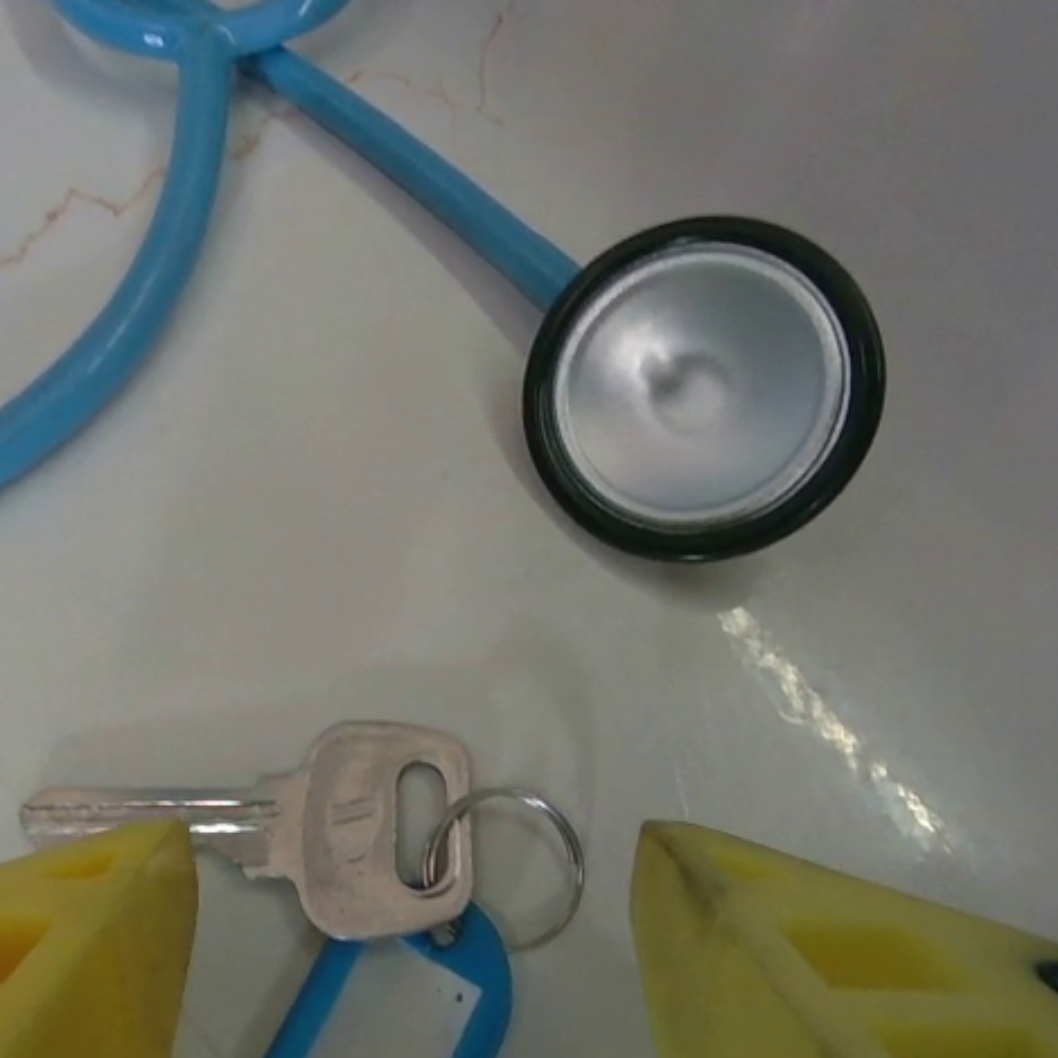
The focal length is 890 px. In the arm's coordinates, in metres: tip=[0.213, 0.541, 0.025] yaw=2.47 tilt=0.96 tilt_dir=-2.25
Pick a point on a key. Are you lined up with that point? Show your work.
Key: pixel (312, 824)
Going straight down, the gripper lands at: (413, 868)
Gap right in the picture ~ -0.012 m
Gap up in the picture ~ 0.005 m
Picture right, in the arm's axes = (cos(yaw), sin(yaw)) = (cos(2.47), sin(2.47)) = (-0.783, 0.622)
Picture up, in the arm's axes = (-sin(yaw), cos(yaw)) = (-0.622, -0.783)
Move = gap right * picture right + gap up * picture up = -0.012 * (-0.783, 0.622) + 0.005 * (-0.622, -0.783) = (0.006, -0.011) m
New position = tip + move = (0.213, 0.541) + (0.006, -0.011) = (0.219, 0.530) m
Distance to move = sqrt(0.006**2 + (-0.011)**2) = 0.013 m
Lined up (within 0.02 m)? 0.013 < 0.02, so yes
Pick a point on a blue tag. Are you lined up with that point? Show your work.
Blue tag: pixel (389, 1009)
Going straight down, the gripper lands at: (413, 868)
Gap right in the picture ~ -0.002 m
Gap up in the picture ~ -0.014 m
Picture right, in the arm's axes = (cos(yaw), sin(yaw)) = (cos(2.47), sin(2.47)) = (-0.783, 0.622)
Picture up, in the arm's axes = (-sin(yaw), cos(yaw)) = (-0.622, -0.783)
Move = gap right * picture right + gap up * picture up = -0.002 * (-0.783, 0.622) + (-0.014) * (-0.622, -0.783) = (0.010, 0.010) m
New position = tip + move = (0.213, 0.541) + (0.010, 0.010) = (0.223, 0.551) m
Distance to move = sqrt(0.010**2 + 0.010**2) = 0.014 m
Lined up (within 0.02 m)? 0.014 < 0.02, so yes
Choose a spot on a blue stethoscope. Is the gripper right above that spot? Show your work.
Blue stethoscope: pixel (704, 395)
Going straight down, the gripper lands at: (413, 868)
Gap right in the picture ~ 0.039 m
Gap up in the picture ~ 0.059 m
Picture right, in the arm's axes = (cos(yaw), sin(yaw)) = (cos(2.47), sin(2.47)) = (-0.783, 0.622)
Picture up, in the arm's axes = (-sin(yaw), cos(yaw)) = (-0.622, -0.783)
Move = gap right * picture right + gap up * picture up = 0.039 * (-0.783, 0.622) + 0.059 * (-0.622, -0.783) = (-0.067, -0.022) m
New position = tip + move = (0.213, 0.541) + (-0.067, -0.022) = (0.146, 0.519) m
Distance to move = sqrt((-0.067)**2 + (-0.022)**2) = 0.071 m
Lined up (within 0.02 m)? 0.071 >= 0.02, so no
